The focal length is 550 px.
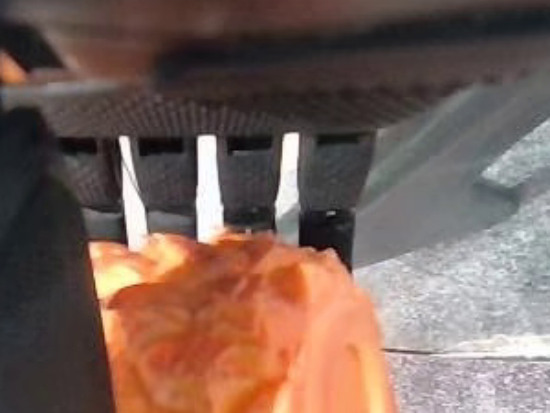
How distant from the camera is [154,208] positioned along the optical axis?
12.2 centimetres

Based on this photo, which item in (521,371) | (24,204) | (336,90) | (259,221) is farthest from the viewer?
(521,371)

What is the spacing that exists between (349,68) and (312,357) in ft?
0.155

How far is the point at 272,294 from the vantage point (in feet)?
0.309

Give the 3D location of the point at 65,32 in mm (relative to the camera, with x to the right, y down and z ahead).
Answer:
(-20, -16, 52)

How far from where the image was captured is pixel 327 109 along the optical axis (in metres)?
0.082

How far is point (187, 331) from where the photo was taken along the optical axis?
0.291 ft

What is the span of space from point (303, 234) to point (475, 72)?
0.061 m

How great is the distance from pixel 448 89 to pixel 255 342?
0.045 meters

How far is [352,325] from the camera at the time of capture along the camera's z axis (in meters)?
0.105

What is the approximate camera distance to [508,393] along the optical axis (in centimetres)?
80.2

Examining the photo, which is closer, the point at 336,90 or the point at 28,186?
the point at 28,186

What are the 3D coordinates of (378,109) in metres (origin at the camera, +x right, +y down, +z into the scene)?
(0.014, -0.013, 0.084)

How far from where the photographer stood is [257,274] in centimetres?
9.8

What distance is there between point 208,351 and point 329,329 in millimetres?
23

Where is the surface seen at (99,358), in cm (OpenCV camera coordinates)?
(-2.2, 1.9, 6.4)

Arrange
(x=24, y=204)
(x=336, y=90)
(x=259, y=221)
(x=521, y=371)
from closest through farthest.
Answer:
(x=24, y=204)
(x=336, y=90)
(x=259, y=221)
(x=521, y=371)

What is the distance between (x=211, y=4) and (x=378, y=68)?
22 millimetres

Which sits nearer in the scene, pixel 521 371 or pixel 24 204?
pixel 24 204

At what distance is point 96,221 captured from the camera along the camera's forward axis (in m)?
0.120

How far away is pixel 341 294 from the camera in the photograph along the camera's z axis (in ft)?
0.337

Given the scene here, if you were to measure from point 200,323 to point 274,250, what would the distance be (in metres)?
0.021
